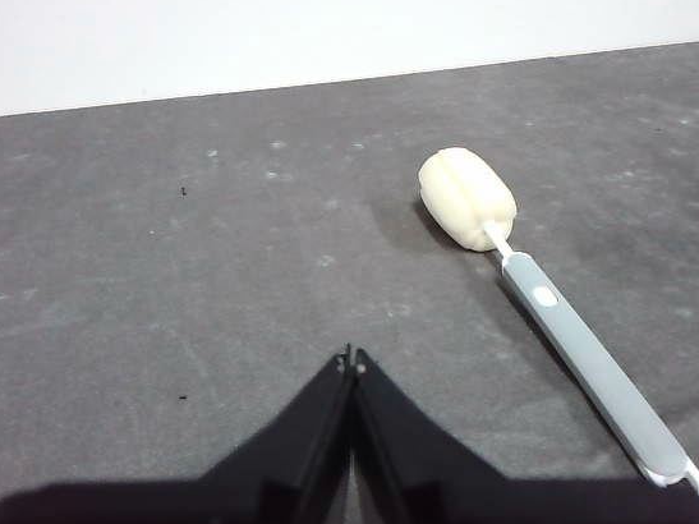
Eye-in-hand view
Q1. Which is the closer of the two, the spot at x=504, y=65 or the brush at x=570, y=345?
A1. brush at x=570, y=345

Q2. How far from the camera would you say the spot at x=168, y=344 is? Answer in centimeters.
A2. 33.1

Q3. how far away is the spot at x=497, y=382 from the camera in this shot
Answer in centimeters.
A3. 29.4

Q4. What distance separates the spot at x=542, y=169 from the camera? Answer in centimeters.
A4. 51.7

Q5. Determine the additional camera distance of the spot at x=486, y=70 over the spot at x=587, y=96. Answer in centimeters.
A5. 10.5

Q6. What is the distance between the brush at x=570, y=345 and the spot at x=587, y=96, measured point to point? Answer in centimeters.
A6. 47.8

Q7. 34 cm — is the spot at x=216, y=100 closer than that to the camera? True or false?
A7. false

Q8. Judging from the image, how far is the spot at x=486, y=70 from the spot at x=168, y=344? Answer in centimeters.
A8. 61.5

